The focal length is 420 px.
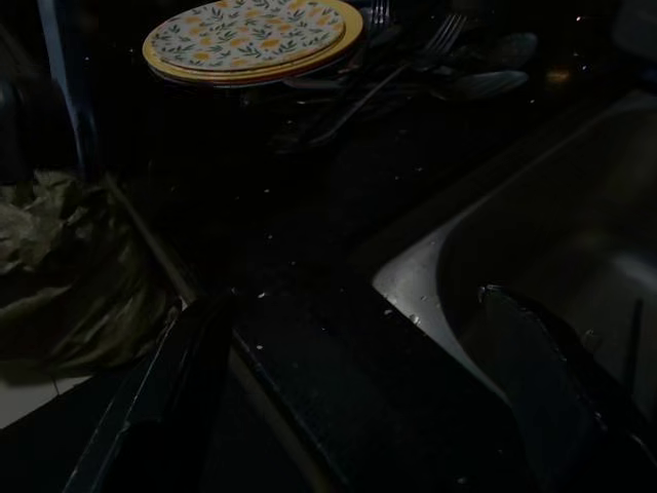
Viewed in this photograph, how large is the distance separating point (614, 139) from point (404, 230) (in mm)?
243

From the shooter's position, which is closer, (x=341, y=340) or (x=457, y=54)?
(x=341, y=340)

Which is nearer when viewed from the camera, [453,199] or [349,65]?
[453,199]

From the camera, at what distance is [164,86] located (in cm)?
38.2

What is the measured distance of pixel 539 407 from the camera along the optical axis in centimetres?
8.0

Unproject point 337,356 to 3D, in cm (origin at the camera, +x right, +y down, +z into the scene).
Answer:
(0.3, 5.2, 18.2)

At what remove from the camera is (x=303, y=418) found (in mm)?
162

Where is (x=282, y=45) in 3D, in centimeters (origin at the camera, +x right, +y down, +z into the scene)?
(-4.2, -17.1, 37.4)

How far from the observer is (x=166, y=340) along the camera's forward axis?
3.15 inches

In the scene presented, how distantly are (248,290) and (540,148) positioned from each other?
0.23 m

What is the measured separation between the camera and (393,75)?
36.1 cm

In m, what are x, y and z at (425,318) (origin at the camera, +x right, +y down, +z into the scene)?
(0.047, 0.040, 0.204)

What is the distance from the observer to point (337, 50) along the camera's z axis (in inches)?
14.42

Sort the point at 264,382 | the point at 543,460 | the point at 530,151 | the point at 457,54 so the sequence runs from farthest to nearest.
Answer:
the point at 457,54
the point at 530,151
the point at 264,382
the point at 543,460

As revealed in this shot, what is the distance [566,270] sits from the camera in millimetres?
421

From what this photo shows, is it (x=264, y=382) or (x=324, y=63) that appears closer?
(x=264, y=382)

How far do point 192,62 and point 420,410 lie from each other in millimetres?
328

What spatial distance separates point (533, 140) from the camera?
1.016 ft

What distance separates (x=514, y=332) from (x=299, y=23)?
396mm

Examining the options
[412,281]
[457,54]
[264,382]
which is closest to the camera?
[264,382]

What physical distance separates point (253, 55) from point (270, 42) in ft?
0.10

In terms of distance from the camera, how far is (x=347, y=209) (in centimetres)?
25.7

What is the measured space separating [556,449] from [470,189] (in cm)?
21.8
